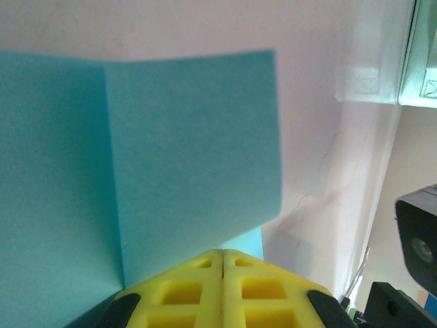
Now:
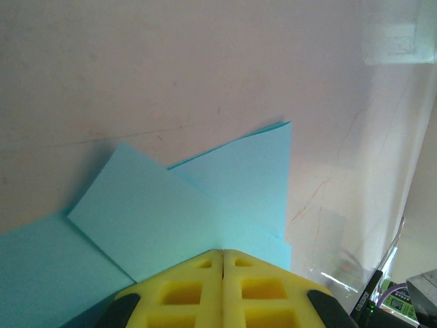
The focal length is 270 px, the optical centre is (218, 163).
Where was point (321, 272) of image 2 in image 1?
hidden
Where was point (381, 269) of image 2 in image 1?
[348, 296]
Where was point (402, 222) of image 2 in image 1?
[367, 251]
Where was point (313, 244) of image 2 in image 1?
[294, 254]
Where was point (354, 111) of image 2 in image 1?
[332, 135]
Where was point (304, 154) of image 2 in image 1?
[292, 164]
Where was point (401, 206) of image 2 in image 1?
[366, 234]
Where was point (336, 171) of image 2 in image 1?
[315, 187]
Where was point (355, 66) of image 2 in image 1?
[334, 95]
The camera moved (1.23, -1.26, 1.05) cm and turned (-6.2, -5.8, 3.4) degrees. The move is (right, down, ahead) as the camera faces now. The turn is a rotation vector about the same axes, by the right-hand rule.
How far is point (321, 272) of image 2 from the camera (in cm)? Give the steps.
Match in image 1: hidden, so can't triangulate
Estimated depth: about 19.8 cm
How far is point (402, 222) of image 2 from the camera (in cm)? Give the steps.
Match in image 1: (367, 251)
Lens distortion: small
Corrected for the turn = (367, 251) rotated by (6.2, 5.8, -3.4) degrees = (404, 214)
Parallax in y = 214 - 222 = -8 px, too small to triangulate
Estimated depth: about 58.1 cm
